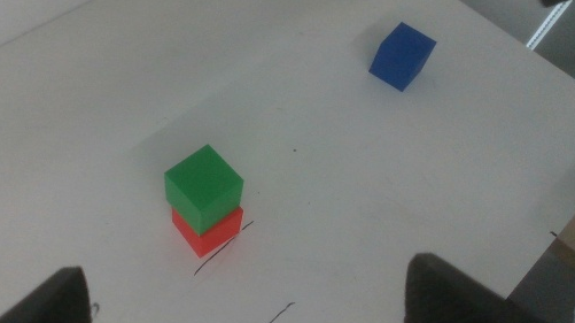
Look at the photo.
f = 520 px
the green cube forward separation from the fingertips along the gripper's pointing direction	29 cm
L/R offset from the fingertips to the green cube	left: 3 cm
